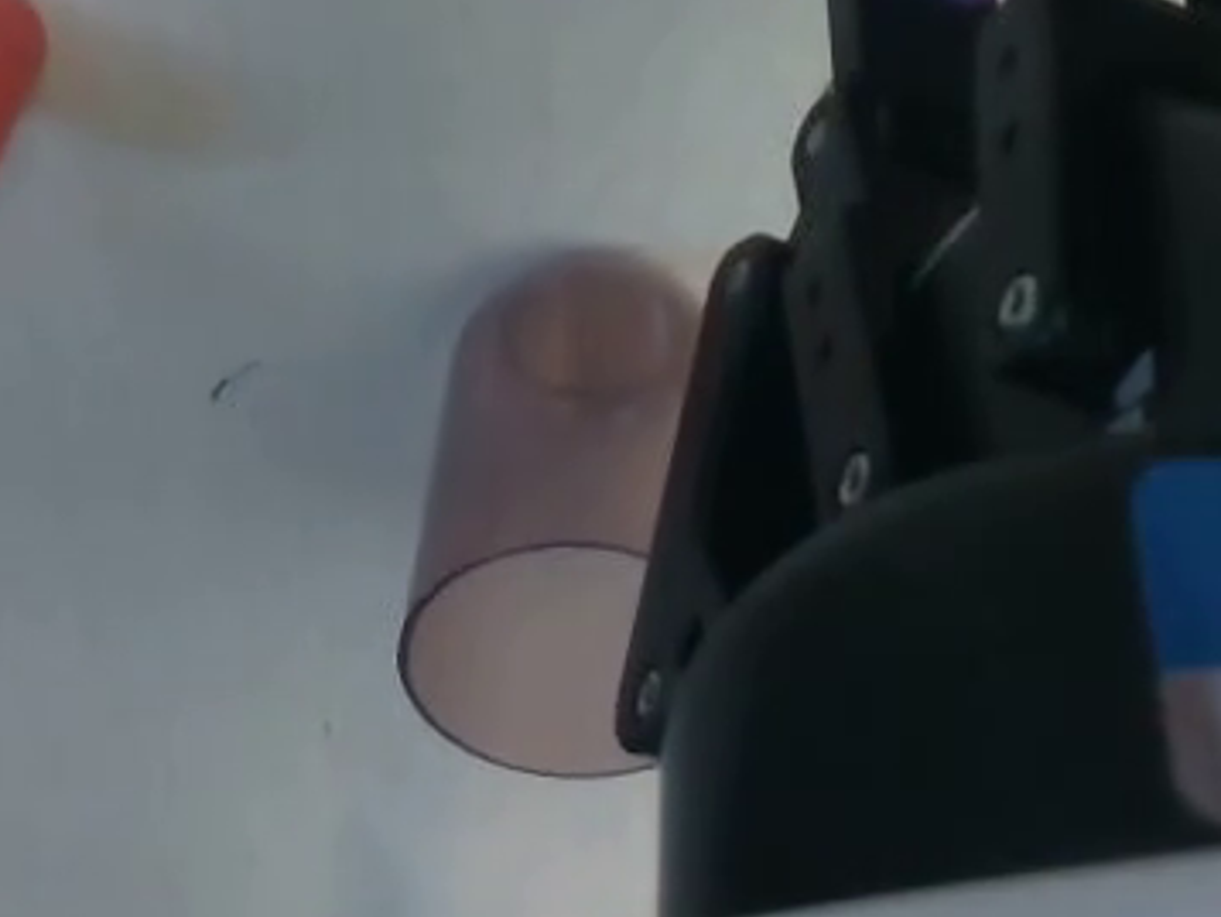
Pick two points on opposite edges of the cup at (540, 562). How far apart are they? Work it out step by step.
Actual span: about 11.2 cm
Endpoints: (516, 768), (577, 252)
Span in pixels = sqrt((577 - 516)^2 + (768 - 252)^2) = 520 px
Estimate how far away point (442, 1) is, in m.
0.42
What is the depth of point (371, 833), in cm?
58.7
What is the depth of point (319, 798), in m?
0.58
